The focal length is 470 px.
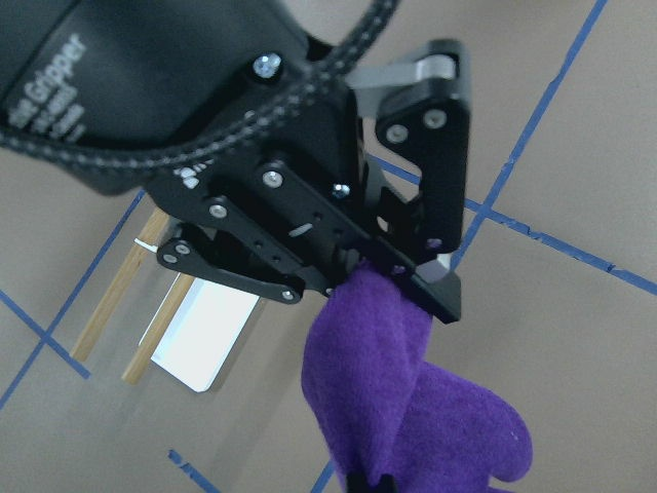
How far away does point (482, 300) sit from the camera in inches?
18.58

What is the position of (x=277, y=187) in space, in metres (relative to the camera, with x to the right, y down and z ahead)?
(-0.017, -0.019, 0.155)

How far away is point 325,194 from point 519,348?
14.31 inches

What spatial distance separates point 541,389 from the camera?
1.426 ft

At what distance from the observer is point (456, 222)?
0.515ft

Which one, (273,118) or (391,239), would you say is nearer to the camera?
(273,118)

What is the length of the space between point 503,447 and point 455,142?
5.16 inches

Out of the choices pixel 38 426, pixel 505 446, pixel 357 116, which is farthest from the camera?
pixel 38 426

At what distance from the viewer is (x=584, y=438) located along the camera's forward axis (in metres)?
0.414

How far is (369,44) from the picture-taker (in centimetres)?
11.1

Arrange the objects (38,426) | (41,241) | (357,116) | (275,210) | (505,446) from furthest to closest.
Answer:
(41,241) → (38,426) → (505,446) → (275,210) → (357,116)

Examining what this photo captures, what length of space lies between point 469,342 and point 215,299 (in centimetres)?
29.0

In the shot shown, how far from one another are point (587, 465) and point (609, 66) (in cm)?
39.7

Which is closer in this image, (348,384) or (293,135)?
(293,135)

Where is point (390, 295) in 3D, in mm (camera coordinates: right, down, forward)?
(24, 20, 186)

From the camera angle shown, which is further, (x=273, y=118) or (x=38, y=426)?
(x=38, y=426)

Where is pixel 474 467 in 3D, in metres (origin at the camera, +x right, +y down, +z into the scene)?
(0.057, 0.087, 0.185)

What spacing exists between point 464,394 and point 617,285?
1.060ft

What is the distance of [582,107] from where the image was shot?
1.626 ft

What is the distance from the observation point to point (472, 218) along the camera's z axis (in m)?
0.497

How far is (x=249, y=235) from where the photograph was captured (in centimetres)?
17.2

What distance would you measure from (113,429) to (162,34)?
0.559 m

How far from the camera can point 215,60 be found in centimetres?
11.6
